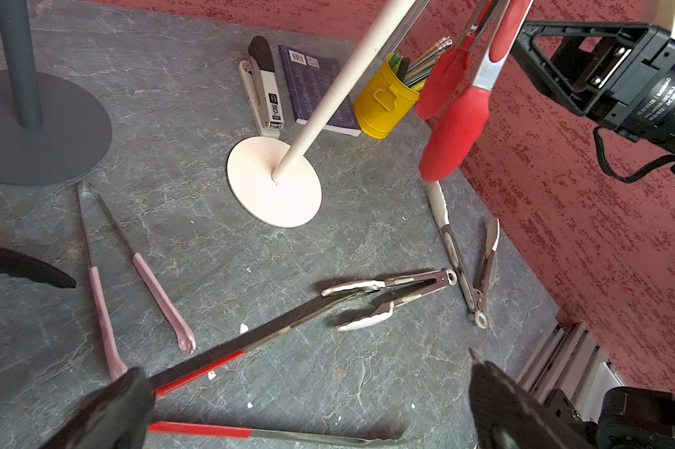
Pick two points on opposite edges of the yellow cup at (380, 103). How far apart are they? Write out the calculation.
True size ≈ 10.6 cm
Edges: (360, 126), (401, 81)
Size in the image = √((401 - 360)² + (126 - 81)²) = 61 px
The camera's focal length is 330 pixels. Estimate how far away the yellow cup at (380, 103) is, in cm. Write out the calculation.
Distance from the camera = focal length · true size / size in the image = 330 · 10.6 / 61 = 57.3 cm
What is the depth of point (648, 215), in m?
0.556
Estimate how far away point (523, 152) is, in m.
0.682
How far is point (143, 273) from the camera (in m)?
0.302
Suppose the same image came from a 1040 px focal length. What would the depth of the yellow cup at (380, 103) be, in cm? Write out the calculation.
Distance from the camera = focal length · true size / size in the image = 1040 · 10.6 / 61 = 180.7 cm
